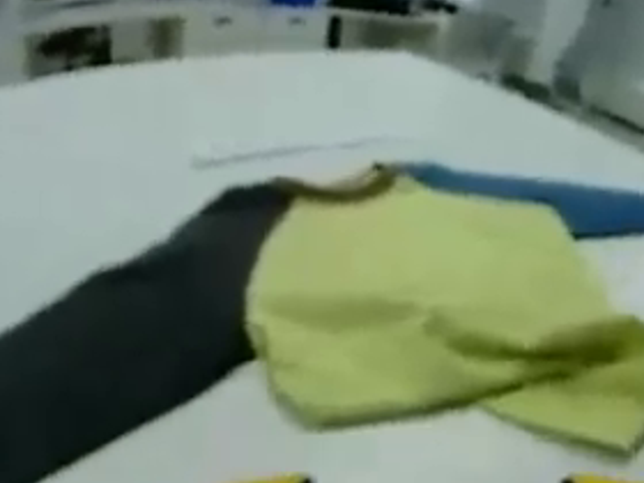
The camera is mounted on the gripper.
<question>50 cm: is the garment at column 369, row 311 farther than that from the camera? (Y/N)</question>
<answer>N</answer>
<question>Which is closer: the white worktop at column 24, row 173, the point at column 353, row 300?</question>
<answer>point at column 353, row 300</answer>
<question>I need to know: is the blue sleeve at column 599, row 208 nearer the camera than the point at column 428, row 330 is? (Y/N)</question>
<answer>N</answer>
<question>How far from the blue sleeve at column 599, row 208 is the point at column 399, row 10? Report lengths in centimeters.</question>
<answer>263.8</answer>
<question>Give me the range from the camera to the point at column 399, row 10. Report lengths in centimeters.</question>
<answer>273.1</answer>
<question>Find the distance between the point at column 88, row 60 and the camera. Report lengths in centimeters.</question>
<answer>408.2</answer>
